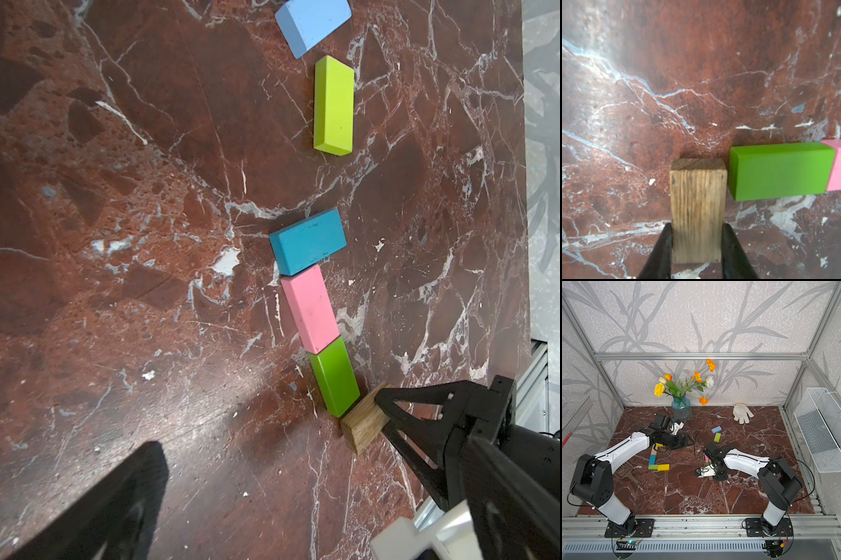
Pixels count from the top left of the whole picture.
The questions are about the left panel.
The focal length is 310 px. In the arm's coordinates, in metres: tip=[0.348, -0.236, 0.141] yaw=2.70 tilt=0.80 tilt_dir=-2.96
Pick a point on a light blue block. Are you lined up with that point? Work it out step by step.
Light blue block: pixel (311, 25)
Going straight down, the gripper lands at: (181, 359)
Error right in the picture ≈ 0.087 m
Error up in the picture ≈ 0.214 m
Picture right, in the arm's axes = (cos(yaw), sin(yaw)) = (cos(2.70), sin(2.70)) = (-0.904, 0.427)
Picture up, in the arm's axes = (-sin(yaw), cos(yaw)) = (-0.427, -0.904)
Move = error right × picture right + error up × picture up = 0.087 × (-0.904, 0.427) + 0.214 × (-0.427, -0.904) = (-0.170, -0.156) m
Target = tip + move = (0.348, -0.236) + (-0.170, -0.156) = (0.178, -0.392) m
Distance to move = √((-0.170)² + (-0.156)²) = 0.231 m
Lined up (within 0.02 m)? 0.231 ≥ 0.02, so no
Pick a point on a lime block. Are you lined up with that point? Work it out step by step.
Lime block: pixel (333, 104)
Going straight down, the gripper lands at: (181, 359)
Error right in the picture ≈ 0.110 m
Error up in the picture ≈ 0.169 m
Picture right, in the arm's axes = (cos(yaw), sin(yaw)) = (cos(2.70), sin(2.70)) = (-0.904, 0.427)
Picture up, in the arm's axes = (-sin(yaw), cos(yaw)) = (-0.427, -0.904)
Move = error right × picture right + error up × picture up = 0.110 × (-0.904, 0.427) + 0.169 × (-0.427, -0.904) = (-0.172, -0.106) m
Target = tip + move = (0.348, -0.236) + (-0.172, -0.106) = (0.176, -0.342) m
Distance to move = √((-0.172)² + (-0.106)²) = 0.202 m
Lined up (within 0.02 m)? 0.202 ≥ 0.02, so no
